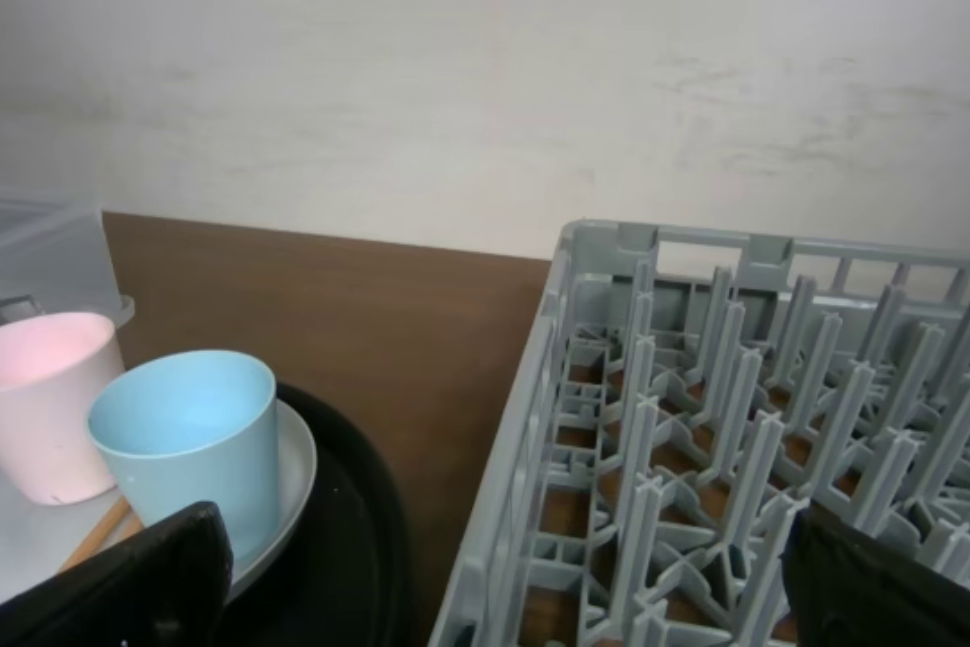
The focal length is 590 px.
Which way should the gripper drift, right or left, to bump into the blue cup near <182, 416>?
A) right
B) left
B

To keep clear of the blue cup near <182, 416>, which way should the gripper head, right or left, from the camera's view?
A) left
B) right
B

